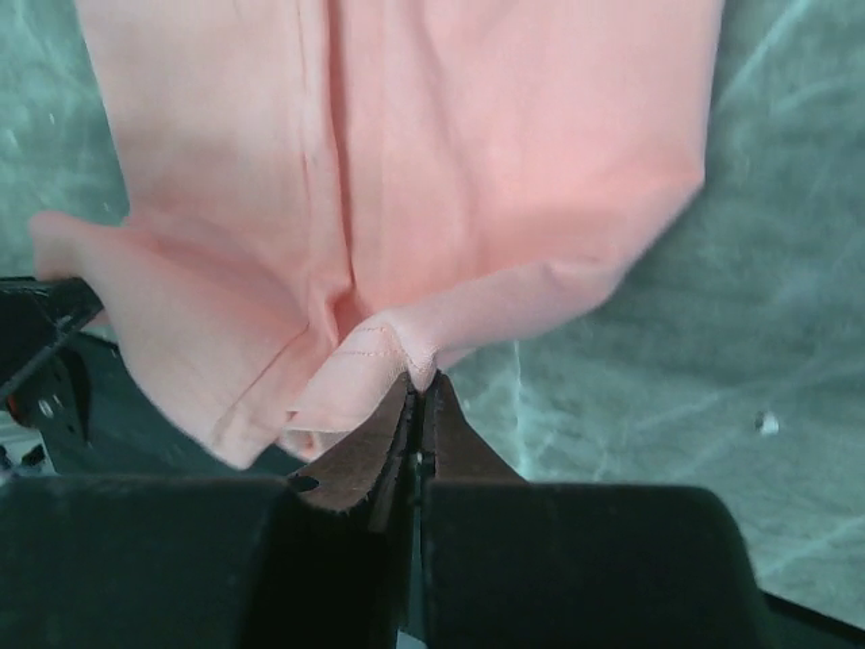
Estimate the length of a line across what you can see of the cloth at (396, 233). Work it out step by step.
Real size ≈ 22.1 cm
Endpoints: (31, 233), (660, 233)
Size in the image = 660 - 31 = 629 px
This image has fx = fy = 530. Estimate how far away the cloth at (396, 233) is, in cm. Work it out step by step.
Distance from the camera = focal length * real size / size in the image = 530 * 22.1 / 629 = 18.6 cm
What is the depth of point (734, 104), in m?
0.146
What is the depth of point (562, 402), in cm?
20.6
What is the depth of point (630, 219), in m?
0.156
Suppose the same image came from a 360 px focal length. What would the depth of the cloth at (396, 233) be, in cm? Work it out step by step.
Distance from the camera = focal length * real size / size in the image = 360 * 22.1 / 629 = 12.6 cm
